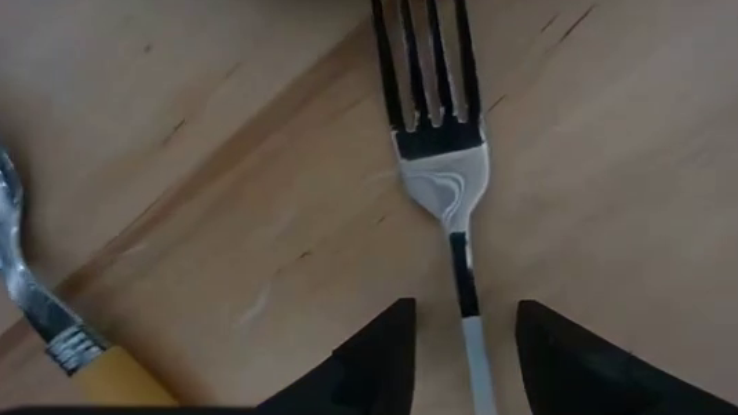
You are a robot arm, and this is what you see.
Where do I need to move, side to side and up and down, to be pointing at the fork near 449,173?

left 0.2 inches, up 1.4 inches

Lateral offset, tool tip to the spoon near 42,317?

left 4.1 inches

In the gripper's own frame, where vertically is the spoon near 42,317 compared with the gripper's line of pointing?

up 0.1 inches

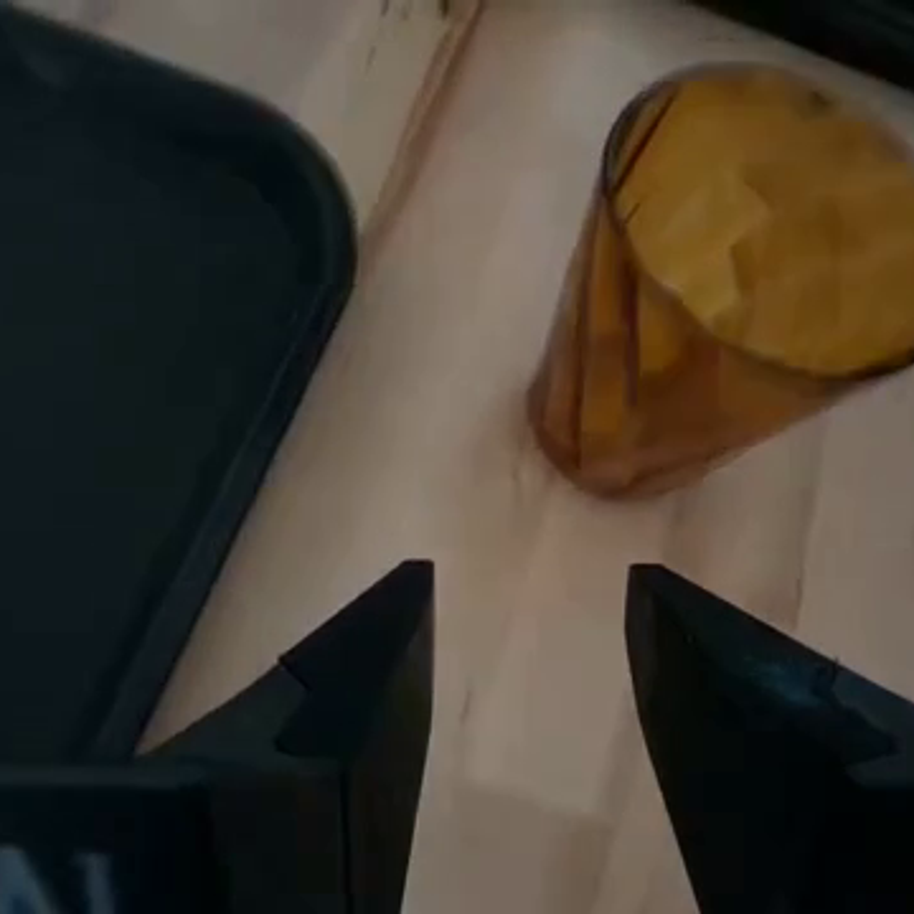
Where do I need to move, side to side and up and down, to be pointing at the cup near 735,275?

right 2.6 inches, up 1.0 inches

